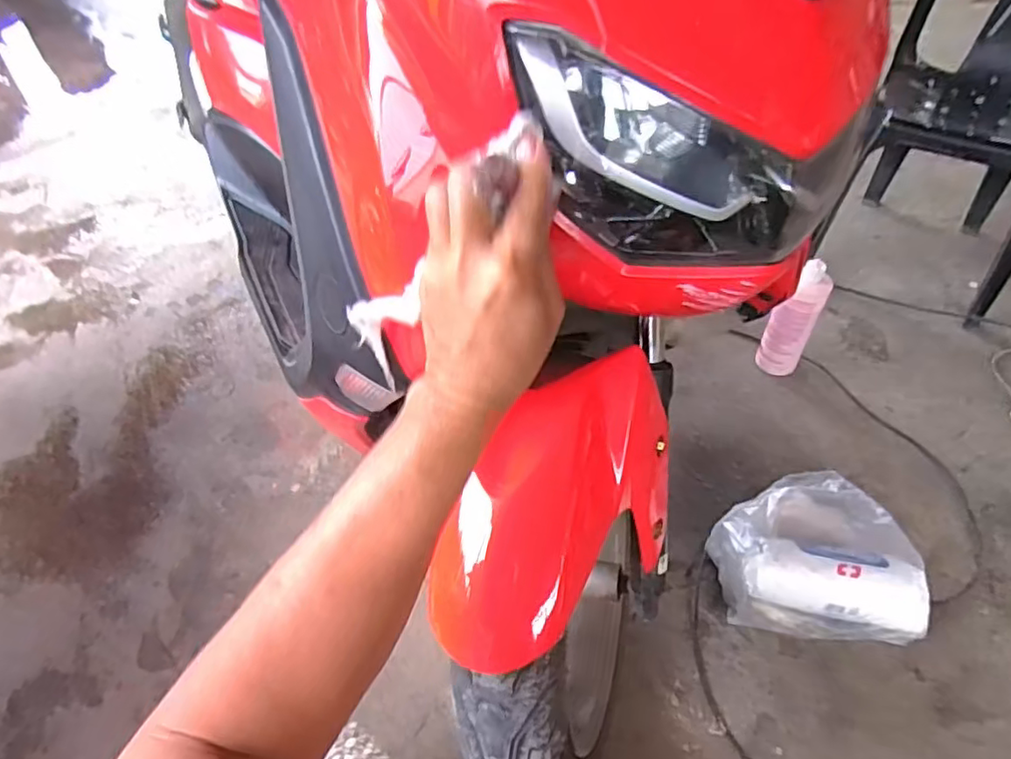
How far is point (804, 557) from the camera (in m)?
0.846
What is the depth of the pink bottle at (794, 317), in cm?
117.6
